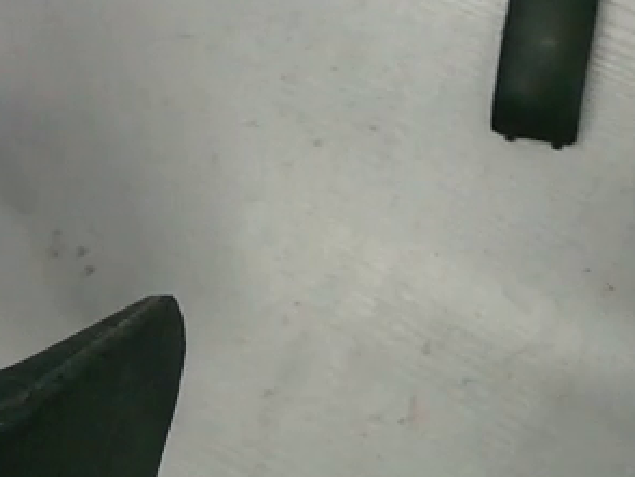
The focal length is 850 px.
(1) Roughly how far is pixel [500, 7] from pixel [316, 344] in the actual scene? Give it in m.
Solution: About 0.127 m.
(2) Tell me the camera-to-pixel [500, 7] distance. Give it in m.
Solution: I'd say 0.258 m.
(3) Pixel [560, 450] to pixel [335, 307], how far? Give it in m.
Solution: Straight line: 0.087 m.
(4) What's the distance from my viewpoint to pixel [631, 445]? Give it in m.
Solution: Depth: 0.256 m.
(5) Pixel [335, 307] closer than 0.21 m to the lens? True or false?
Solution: False.
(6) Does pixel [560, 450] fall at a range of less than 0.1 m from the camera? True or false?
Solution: False.
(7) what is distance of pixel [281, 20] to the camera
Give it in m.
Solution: Its depth is about 0.287 m.
